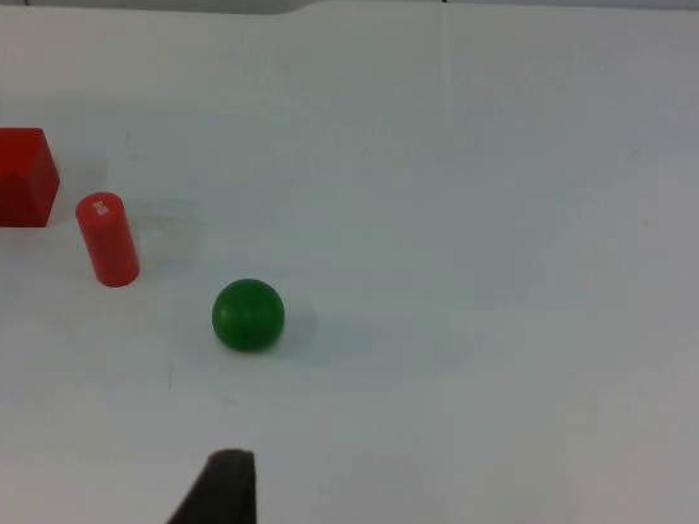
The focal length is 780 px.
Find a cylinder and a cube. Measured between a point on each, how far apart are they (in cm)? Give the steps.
Cylinder: pixel (107, 237), depth ~ 47.5 cm
Cube: pixel (4, 175), depth ~ 51.0 cm
Difference across the image ~ 8.6 cm
Depth difference = 51.0 - 47.5 = 3.5 cm
Distance = sqrt(difference across the image**2 + depth difference**2) = sqrt(8.6**2 + 3.5**2) = 9.3 cm
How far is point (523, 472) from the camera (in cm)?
42.2
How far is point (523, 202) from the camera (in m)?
0.559
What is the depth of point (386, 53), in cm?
68.5
